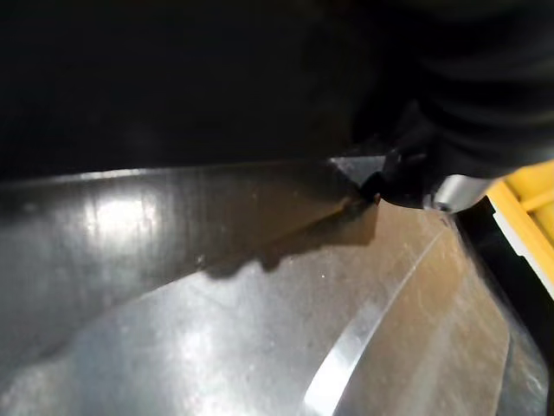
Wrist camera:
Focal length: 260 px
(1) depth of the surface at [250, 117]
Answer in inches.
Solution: The surface at [250, 117] sits about 2.5 in away.
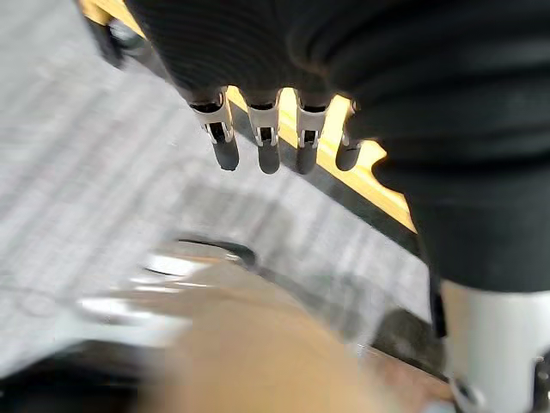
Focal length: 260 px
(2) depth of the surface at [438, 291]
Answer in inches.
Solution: The surface at [438, 291] sits about 3.2 in away.
